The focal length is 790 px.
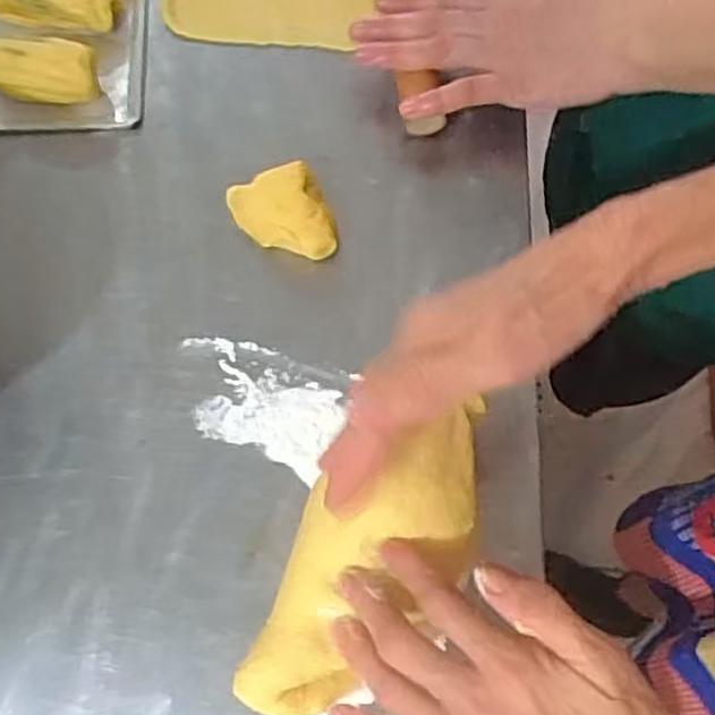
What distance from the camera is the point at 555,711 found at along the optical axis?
29.6 centimetres

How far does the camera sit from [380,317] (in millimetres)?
464

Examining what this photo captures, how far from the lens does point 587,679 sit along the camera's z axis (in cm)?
29.3

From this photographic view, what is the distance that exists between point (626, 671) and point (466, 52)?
352 millimetres

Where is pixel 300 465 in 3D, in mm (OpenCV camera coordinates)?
(-31, 59, 434)

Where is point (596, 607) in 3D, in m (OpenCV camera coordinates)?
(0.334, 0.350, 1.107)

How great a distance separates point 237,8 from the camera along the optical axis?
52.4 centimetres

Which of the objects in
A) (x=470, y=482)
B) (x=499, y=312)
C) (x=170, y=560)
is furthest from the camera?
(x=170, y=560)

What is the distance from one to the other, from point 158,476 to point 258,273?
133 mm

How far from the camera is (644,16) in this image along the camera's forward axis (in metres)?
0.425

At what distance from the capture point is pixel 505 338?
0.932 feet

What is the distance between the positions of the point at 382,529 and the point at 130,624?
0.144m

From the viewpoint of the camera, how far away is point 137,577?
0.408m

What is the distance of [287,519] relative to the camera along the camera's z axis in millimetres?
425

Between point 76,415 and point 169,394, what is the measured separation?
2.05 inches

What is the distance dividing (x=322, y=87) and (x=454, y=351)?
308mm

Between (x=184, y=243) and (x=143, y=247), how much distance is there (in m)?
0.025

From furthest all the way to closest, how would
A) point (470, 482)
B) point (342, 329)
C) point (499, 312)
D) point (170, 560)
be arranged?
point (342, 329) > point (170, 560) > point (470, 482) > point (499, 312)

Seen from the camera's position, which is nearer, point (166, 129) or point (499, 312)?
point (499, 312)

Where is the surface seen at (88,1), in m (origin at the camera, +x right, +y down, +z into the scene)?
(-0.173, -0.229, 0.501)

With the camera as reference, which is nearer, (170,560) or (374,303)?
(170,560)

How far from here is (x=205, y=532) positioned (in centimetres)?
41.9

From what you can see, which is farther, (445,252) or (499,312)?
(445,252)
